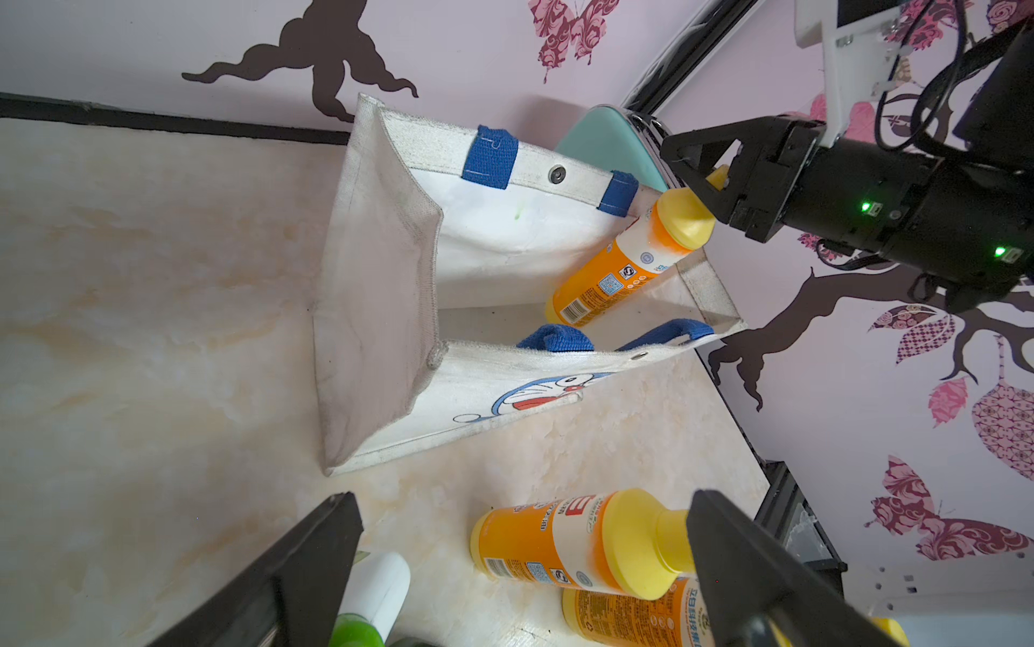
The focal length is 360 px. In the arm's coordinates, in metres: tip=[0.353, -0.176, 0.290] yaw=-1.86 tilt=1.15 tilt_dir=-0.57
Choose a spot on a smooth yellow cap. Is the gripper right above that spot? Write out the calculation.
Smooth yellow cap: pixel (687, 219)
Spot straight below the gripper: (386, 545)
Offset right in the picture ~ 0.166 m
Offset up in the picture ~ 0.208 m
Picture right, in the arm's axes = (cos(yaw), sin(yaw)) = (cos(-1.86), sin(-1.86)) = (-0.285, -0.958)
Picture up, in the arm's axes = (-sin(yaw), cos(yaw)) = (0.958, -0.285)
Move = offset right * picture right + offset up * picture up = 0.166 * (-0.285, -0.958) + 0.208 * (0.958, -0.285) = (0.152, -0.218) m
Goal = tip + move = (0.353, -0.176) + (0.152, -0.218) = (0.505, -0.394) m
Length of the move = sqrt(0.152**2 + (-0.218)**2) = 0.266 m
Lined up (within 0.02 m)? 0.266 >= 0.02, so no
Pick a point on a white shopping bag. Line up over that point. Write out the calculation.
White shopping bag: pixel (468, 219)
Spot straight below the gripper: (386, 545)
Offset right in the picture ~ 0.013 m
Offset up in the picture ~ 0.202 m
Picture right, in the arm's axes = (cos(yaw), sin(yaw)) = (cos(-1.86), sin(-1.86)) = (-0.285, -0.958)
Picture up, in the arm's axes = (-sin(yaw), cos(yaw)) = (0.958, -0.285)
Move = offset right * picture right + offset up * picture up = 0.013 * (-0.285, -0.958) + 0.202 * (0.958, -0.285) = (0.190, -0.070) m
Goal = tip + move = (0.353, -0.176) + (0.190, -0.070) = (0.543, -0.246) m
Length of the move = sqrt(0.190**2 + (-0.070)**2) = 0.202 m
Lined up already (within 0.02 m)? 0.202 >= 0.02, so no
